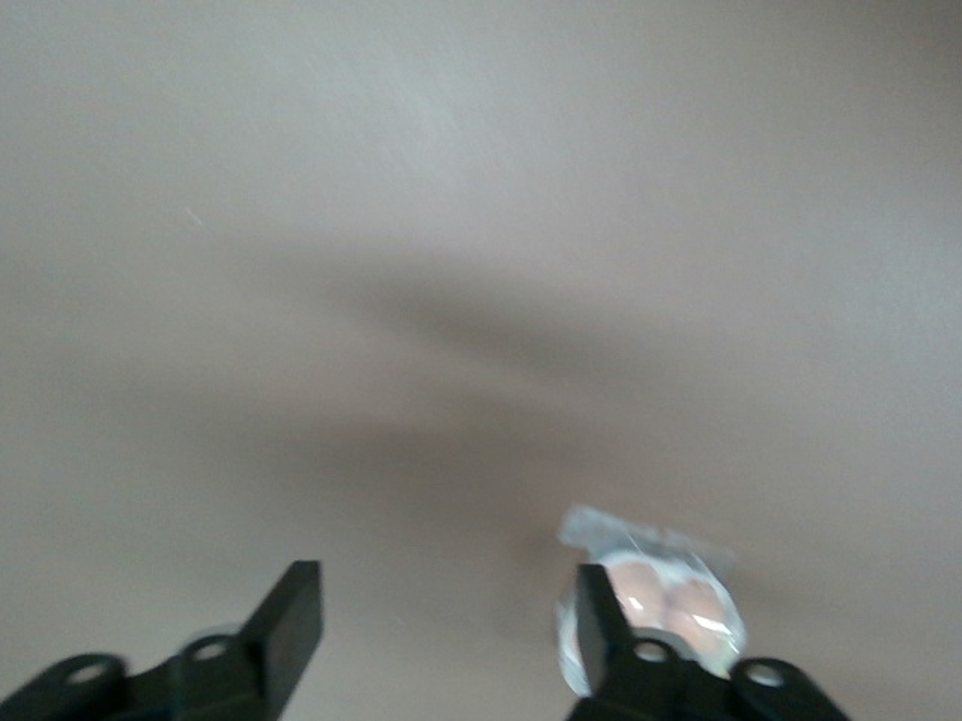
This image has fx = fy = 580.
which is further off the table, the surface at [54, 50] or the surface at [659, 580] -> surface at [659, 580]
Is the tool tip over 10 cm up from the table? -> Yes
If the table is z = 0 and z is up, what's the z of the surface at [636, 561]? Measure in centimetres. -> 2.3
